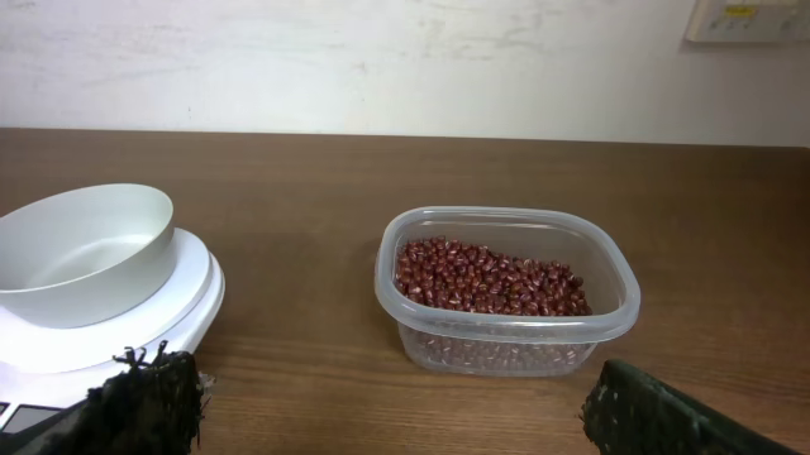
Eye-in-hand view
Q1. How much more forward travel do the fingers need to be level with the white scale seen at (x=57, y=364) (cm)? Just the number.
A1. 11.8

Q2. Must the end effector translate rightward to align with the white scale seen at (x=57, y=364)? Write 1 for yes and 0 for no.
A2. 0

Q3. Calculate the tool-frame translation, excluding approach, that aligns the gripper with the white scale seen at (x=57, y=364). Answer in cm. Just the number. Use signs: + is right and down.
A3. [-21.1, 10.9]

